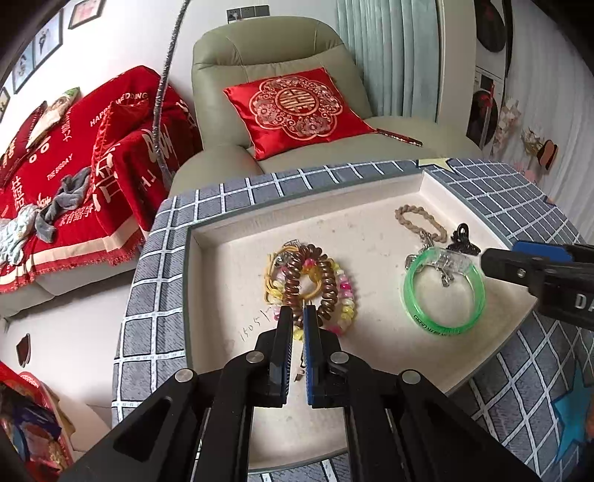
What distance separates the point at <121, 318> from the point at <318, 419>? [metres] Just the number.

1.083

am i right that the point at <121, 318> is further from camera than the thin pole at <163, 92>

Yes

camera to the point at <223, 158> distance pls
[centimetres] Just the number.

55.0

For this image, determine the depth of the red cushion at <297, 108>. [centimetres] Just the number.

63.4

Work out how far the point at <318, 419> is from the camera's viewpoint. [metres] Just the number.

0.117

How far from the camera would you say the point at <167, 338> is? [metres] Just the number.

0.165

